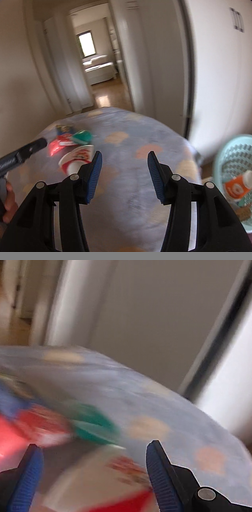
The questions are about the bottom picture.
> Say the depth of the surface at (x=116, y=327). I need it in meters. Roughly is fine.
0.91 meters
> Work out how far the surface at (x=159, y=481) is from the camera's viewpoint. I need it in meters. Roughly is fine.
0.10 meters
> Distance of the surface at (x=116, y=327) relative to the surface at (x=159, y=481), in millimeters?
857 millimeters
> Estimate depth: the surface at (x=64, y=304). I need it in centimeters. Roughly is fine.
91 centimeters
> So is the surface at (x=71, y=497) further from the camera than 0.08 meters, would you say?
yep
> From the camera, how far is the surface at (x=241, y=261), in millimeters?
460 millimeters
